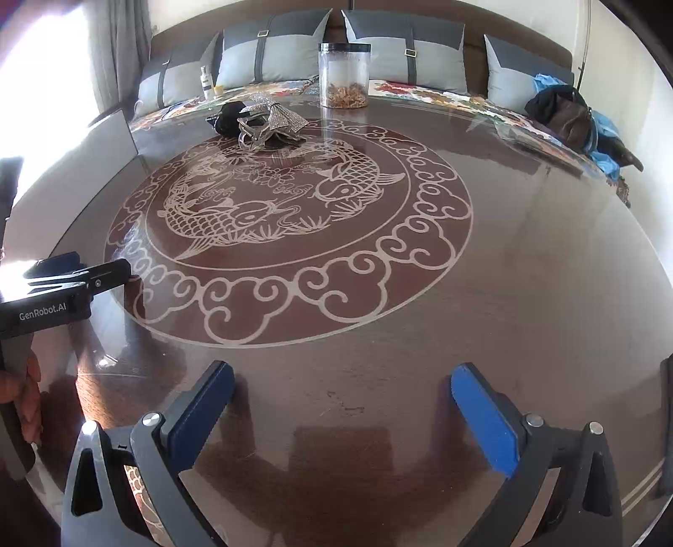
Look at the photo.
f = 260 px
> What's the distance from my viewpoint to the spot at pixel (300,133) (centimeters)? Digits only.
27.6
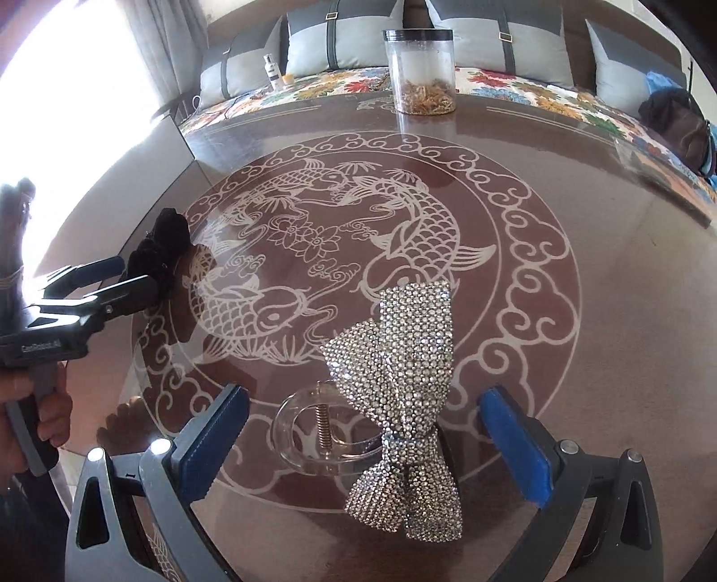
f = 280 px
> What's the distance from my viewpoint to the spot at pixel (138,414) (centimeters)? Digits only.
13.4
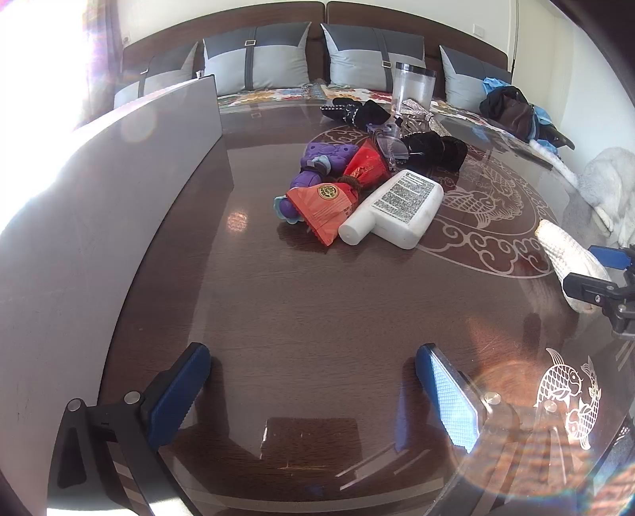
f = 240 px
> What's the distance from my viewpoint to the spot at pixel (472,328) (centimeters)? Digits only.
12.0
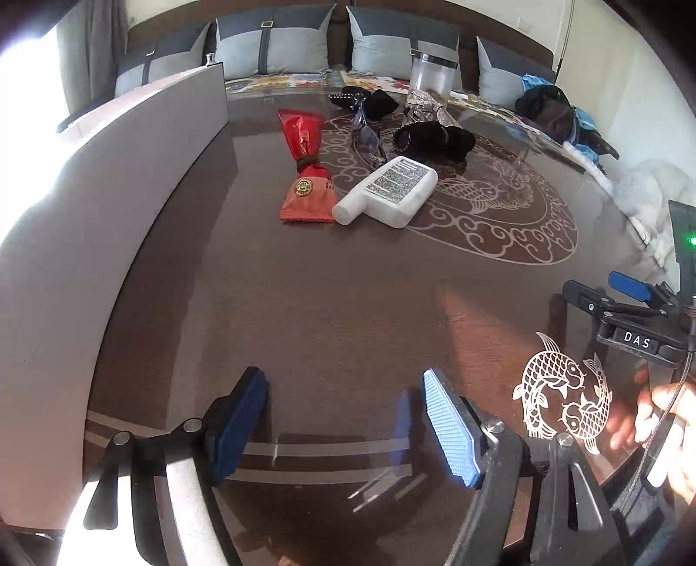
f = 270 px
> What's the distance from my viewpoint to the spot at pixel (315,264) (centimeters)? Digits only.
16.4
